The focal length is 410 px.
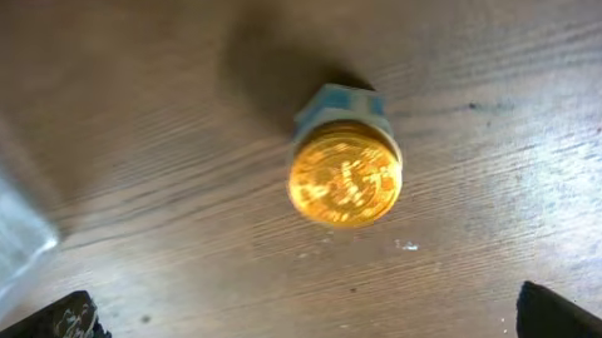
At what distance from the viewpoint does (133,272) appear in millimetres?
244

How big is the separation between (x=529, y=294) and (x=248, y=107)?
133mm

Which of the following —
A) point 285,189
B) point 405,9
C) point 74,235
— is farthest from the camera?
point 74,235

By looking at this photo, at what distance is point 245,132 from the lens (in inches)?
7.52

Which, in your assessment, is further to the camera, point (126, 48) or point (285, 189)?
point (285, 189)

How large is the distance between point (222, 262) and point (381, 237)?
9.1cm

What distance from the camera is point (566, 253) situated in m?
0.211

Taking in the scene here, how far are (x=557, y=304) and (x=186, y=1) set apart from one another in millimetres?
160

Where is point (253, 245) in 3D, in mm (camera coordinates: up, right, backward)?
(-43, -26, -225)

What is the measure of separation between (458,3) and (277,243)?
14.4cm

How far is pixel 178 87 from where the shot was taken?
0.183 m

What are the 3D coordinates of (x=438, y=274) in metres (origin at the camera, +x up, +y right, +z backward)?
(-0.058, 0.075, -0.225)

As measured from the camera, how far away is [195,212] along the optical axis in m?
0.217

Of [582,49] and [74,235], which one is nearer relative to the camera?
[582,49]

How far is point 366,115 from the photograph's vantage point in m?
0.143

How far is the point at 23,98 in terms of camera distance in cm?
19.1

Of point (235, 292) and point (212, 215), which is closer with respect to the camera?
point (212, 215)

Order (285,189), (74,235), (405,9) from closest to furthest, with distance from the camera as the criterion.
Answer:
(405,9), (285,189), (74,235)

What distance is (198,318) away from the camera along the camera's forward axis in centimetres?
26.0

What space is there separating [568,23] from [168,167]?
0.606 ft

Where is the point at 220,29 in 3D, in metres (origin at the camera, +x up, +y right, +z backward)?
(0.058, -0.034, -0.168)

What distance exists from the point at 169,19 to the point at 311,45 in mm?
60

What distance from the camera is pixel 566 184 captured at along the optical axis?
192mm
